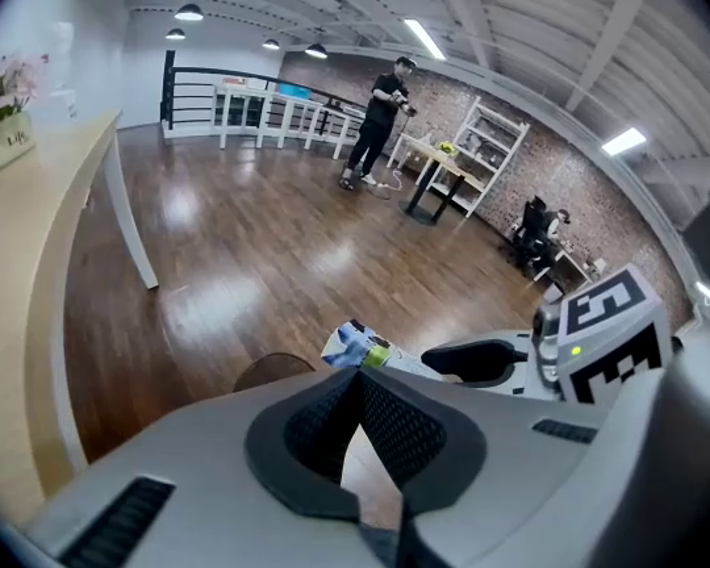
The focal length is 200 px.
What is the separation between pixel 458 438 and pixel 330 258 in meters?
1.236

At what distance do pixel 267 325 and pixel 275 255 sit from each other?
1.465 feet

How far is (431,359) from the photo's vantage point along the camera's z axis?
20.3cm

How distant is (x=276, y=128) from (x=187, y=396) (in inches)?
147.99

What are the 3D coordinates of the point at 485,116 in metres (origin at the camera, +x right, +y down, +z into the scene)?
(2.470, -3.091, 2.530)

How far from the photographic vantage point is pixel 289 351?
2.608 ft

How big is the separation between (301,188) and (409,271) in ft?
4.148

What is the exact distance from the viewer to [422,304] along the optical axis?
1271mm

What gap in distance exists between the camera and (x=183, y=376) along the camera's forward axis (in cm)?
56.2

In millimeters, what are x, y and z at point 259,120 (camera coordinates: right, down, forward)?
(-1539, -2592, 2367)

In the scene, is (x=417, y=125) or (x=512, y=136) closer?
(x=512, y=136)

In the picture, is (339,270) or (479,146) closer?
(339,270)

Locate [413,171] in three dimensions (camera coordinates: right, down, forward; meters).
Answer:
(1.301, -2.475, 3.864)

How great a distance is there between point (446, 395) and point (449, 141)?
4788 mm

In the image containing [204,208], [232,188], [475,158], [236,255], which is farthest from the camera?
[475,158]

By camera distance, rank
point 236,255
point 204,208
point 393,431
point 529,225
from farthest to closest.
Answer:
point 529,225, point 204,208, point 236,255, point 393,431

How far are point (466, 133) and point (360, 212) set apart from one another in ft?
10.392

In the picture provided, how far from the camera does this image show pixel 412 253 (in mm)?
1644

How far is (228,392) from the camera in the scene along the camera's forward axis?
0.605m

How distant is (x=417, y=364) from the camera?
18.2 centimetres

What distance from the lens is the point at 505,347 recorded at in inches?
6.01

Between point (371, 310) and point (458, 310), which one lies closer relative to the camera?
point (371, 310)

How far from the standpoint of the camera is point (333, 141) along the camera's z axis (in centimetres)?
350.9
